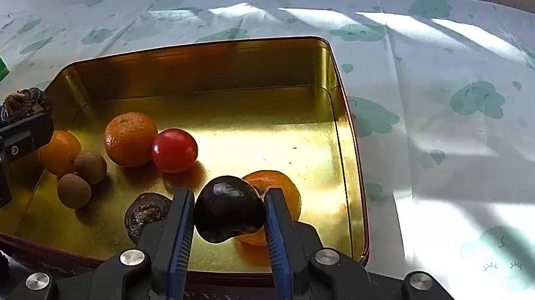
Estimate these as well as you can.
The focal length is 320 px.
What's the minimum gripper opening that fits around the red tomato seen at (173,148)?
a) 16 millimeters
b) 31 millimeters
b
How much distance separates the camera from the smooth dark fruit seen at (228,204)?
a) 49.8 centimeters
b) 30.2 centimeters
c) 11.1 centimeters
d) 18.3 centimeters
c
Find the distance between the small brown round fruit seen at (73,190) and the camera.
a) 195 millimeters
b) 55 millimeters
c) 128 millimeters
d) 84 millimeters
a
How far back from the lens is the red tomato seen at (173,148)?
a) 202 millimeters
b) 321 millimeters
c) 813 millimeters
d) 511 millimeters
a
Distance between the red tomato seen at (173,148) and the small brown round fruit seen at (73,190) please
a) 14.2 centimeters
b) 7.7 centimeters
b
